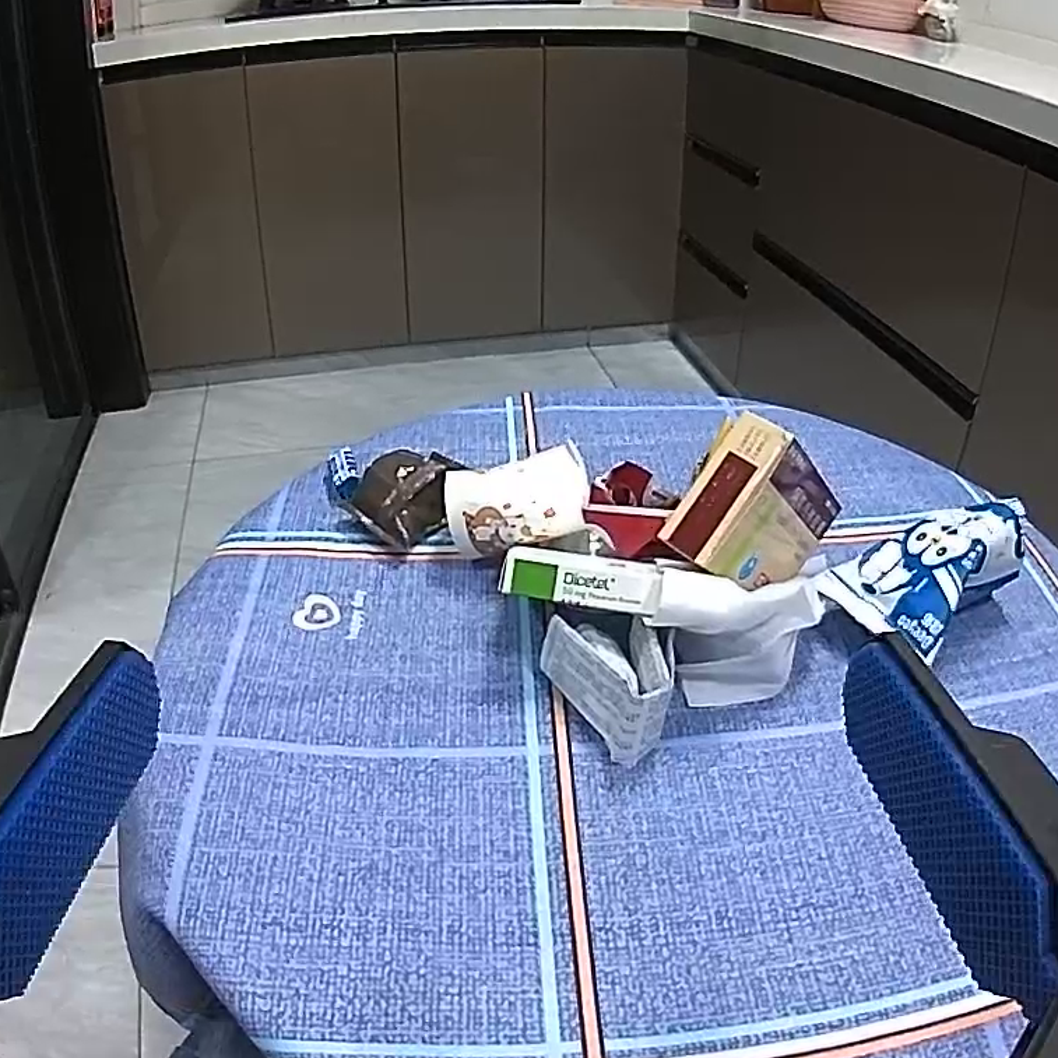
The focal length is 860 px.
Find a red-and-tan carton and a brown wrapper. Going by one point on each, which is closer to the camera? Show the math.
Red-and-tan carton: at (754, 495), depth ≈ 38.2 cm
Brown wrapper: at (400, 488), depth ≈ 51.2 cm
Comparison: 38.2 < 51.2
Closer to the camera: red-and-tan carton
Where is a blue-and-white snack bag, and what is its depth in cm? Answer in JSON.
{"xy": [927, 576], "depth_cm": 41.4}
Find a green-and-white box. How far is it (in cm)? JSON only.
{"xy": [580, 582], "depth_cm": 39.1}
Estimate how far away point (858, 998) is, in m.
0.254
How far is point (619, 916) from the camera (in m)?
0.299
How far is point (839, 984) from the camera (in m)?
0.262
